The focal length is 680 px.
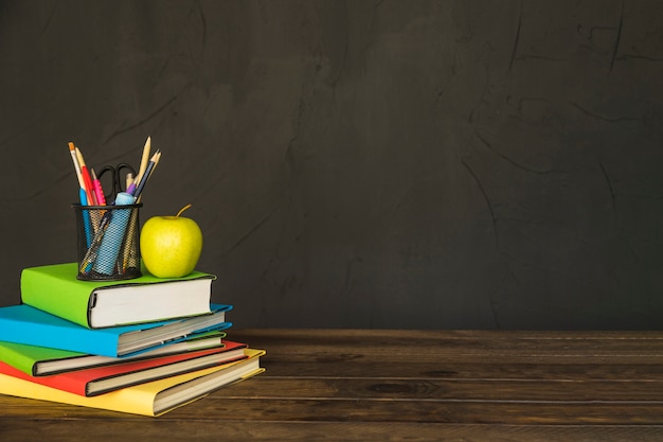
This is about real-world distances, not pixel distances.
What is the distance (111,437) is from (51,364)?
0.56 feet

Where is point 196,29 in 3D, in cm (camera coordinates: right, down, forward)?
(-45, -63, 225)

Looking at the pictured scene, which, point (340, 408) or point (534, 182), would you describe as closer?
point (340, 408)

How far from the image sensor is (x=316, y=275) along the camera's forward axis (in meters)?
2.26

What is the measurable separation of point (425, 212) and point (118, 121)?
1.06 m

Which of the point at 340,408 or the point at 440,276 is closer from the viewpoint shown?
the point at 340,408

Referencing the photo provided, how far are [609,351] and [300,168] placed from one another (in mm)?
1258

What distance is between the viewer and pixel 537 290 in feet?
7.34

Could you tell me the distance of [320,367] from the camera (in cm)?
109

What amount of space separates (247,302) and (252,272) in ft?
0.33

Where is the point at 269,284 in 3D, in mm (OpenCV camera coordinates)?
(-206, 211, 2271)

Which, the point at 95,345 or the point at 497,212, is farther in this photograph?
the point at 497,212

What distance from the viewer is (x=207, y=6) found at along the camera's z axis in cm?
224

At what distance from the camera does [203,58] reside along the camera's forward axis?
7.39 feet

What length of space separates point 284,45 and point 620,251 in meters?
1.29

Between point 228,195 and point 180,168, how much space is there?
18cm

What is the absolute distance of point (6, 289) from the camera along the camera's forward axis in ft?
7.55

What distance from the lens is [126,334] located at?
92 cm

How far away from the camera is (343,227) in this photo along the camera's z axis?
7.40 feet

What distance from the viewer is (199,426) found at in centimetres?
83

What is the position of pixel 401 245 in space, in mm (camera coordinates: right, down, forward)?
(232, 80, 2248)
